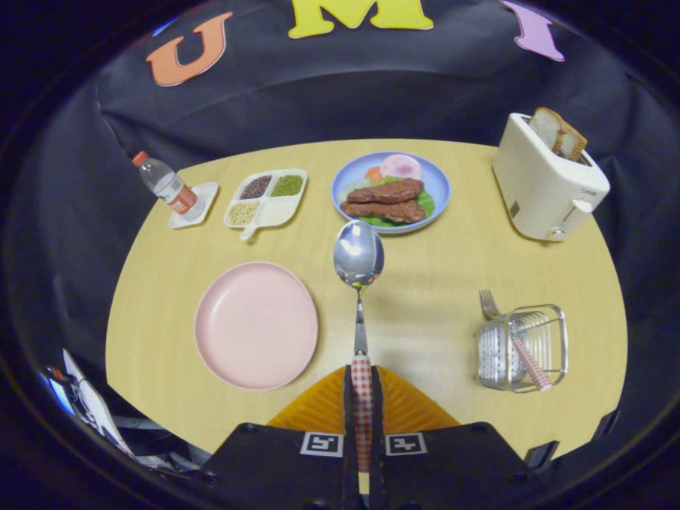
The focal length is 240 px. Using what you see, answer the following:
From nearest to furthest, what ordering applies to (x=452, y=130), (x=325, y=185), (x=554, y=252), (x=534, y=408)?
(x=534, y=408), (x=554, y=252), (x=325, y=185), (x=452, y=130)

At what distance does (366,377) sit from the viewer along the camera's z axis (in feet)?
0.386

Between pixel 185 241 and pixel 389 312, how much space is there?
464 mm

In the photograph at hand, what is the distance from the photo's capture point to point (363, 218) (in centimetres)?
38.8

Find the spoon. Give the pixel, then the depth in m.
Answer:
[361,283], 0.167 m

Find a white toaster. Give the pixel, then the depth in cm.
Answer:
[548,186], 21.9 cm

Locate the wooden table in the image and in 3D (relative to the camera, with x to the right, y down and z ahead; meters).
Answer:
[433,290], at (0.130, 0.056, 0.318)

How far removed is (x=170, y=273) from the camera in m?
0.432

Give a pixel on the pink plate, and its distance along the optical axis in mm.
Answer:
(256, 324), 334 mm

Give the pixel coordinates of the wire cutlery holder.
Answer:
(523, 348)

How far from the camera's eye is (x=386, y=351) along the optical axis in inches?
11.29

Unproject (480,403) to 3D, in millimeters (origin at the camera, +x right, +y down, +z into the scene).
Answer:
(178, 224, 216)

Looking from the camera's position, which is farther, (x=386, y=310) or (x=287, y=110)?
(x=287, y=110)

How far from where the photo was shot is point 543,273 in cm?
28.3

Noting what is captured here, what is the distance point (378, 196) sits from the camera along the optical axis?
1.225 feet

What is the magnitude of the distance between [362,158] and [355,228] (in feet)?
1.140

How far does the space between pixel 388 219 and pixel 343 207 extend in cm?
7.9

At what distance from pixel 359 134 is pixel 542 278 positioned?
2.036 ft

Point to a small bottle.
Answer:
(164, 183)

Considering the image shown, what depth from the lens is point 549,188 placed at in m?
0.218

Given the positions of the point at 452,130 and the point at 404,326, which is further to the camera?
the point at 452,130

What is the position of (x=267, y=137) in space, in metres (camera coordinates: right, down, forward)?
(-0.236, -0.421, 0.646)

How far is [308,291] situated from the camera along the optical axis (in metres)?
0.355
